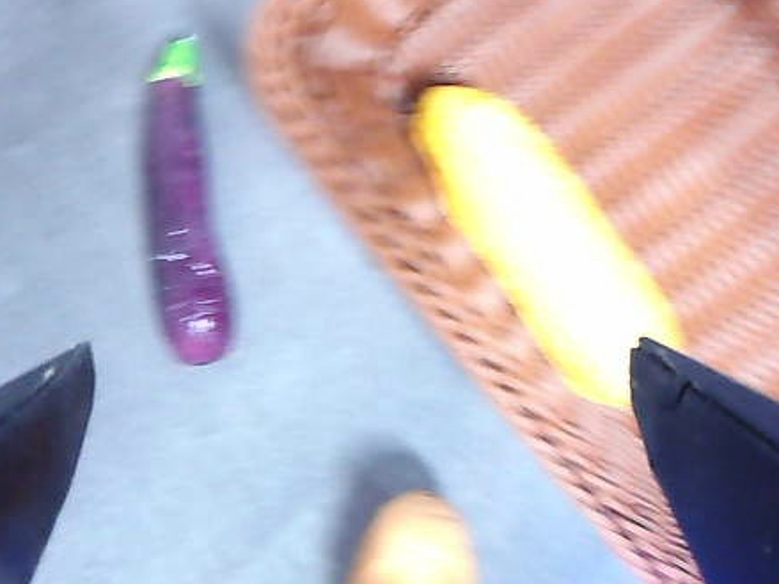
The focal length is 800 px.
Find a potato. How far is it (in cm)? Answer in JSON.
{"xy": [410, 570], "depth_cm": 35.8}
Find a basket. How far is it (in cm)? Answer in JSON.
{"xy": [774, 43], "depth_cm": 37.4}
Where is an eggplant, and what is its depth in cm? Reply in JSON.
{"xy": [187, 249], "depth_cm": 38.6}
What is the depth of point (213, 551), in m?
0.395
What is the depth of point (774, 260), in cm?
37.4
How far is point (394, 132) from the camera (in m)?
0.397
